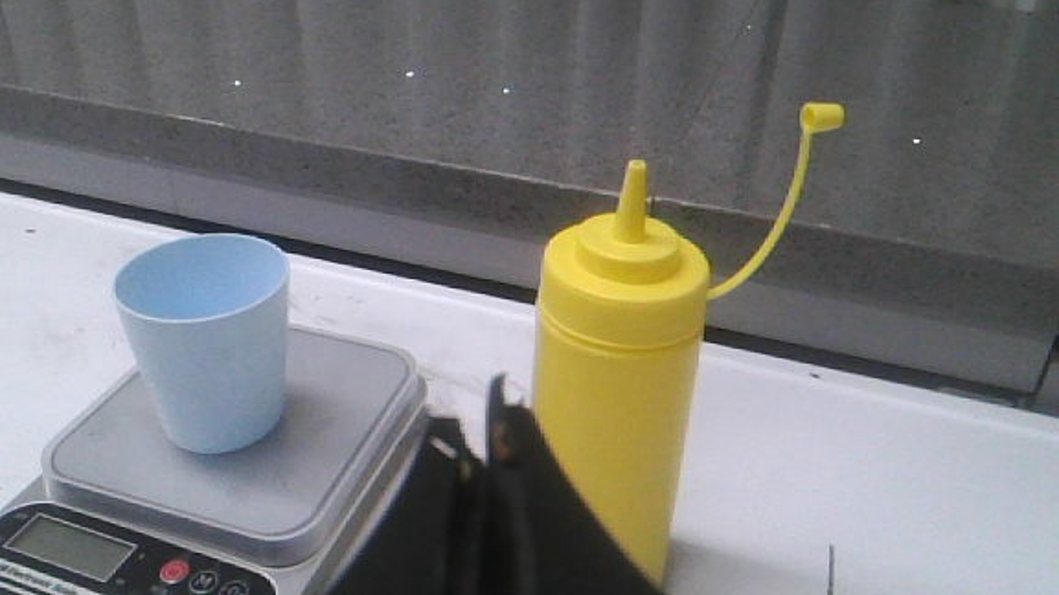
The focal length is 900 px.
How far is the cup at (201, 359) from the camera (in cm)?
41.5
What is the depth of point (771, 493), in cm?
45.8
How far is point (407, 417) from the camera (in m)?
0.470
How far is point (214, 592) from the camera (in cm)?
37.3
